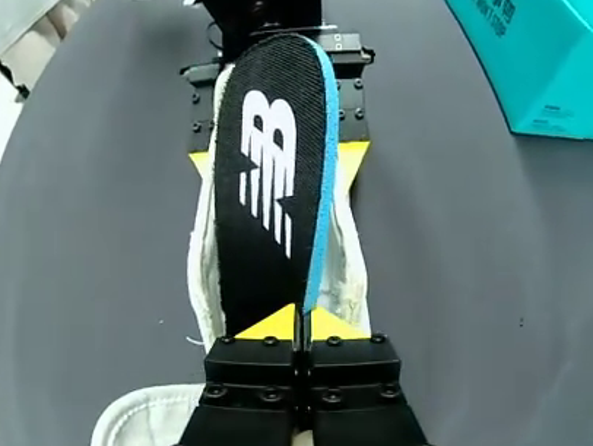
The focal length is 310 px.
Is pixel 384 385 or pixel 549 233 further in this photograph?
pixel 549 233

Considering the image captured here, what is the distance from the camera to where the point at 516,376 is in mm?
169

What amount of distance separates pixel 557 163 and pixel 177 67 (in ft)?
1.365

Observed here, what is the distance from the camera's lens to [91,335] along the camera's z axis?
0.209 m

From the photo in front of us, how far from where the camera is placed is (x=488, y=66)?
248mm

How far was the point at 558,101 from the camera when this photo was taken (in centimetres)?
17.7

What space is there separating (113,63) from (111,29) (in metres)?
0.109

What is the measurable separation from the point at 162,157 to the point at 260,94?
0.185 metres

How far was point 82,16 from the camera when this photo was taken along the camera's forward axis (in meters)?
0.390

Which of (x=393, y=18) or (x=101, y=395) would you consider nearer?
(x=101, y=395)

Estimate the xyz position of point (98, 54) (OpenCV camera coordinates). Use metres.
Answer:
(-0.292, -0.234, 0.328)

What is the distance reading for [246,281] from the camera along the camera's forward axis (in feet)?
0.378

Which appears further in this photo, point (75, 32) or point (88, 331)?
point (75, 32)

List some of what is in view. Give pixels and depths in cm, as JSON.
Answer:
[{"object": "black insole", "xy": [270, 184], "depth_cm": 10.5}]

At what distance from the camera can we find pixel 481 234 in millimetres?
208

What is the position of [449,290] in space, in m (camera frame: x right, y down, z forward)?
(0.109, 0.051, 0.199)

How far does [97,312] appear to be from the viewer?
215 mm
